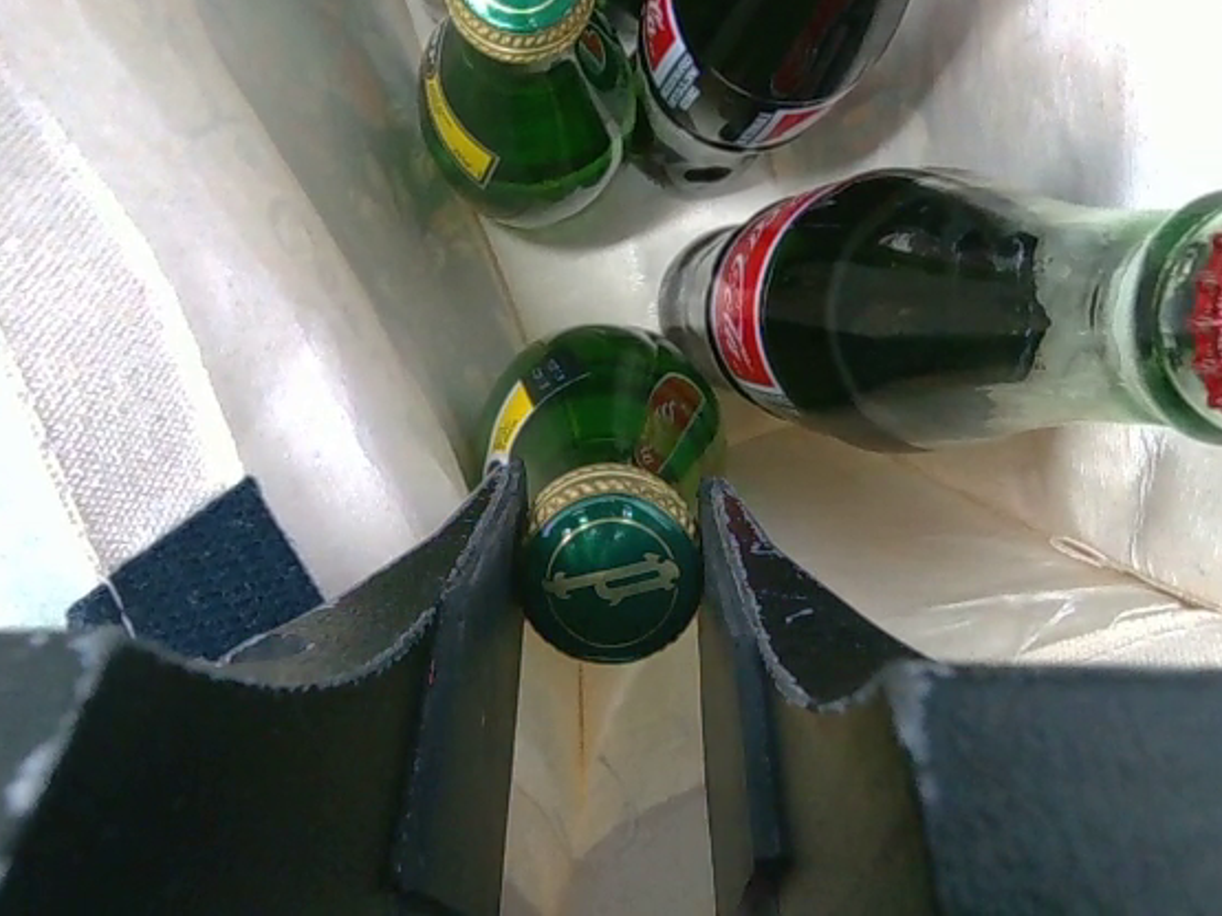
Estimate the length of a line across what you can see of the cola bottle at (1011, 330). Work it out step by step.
Actual size ~ 4.2 cm
Opposite edges: (1011, 192), (1011, 432)
Size in pixels = 432 - 192 = 240 px
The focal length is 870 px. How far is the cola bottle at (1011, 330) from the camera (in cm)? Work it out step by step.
Depth = focal length * actual size / size in pixels = 870 * 4.2 / 240 = 15.2 cm
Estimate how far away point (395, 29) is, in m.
0.312
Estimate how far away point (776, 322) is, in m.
0.180
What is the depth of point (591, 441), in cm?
17.8
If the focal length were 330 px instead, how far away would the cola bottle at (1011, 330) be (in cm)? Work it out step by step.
Depth = focal length * actual size / size in pixels = 330 * 4.2 / 240 = 5.8 cm
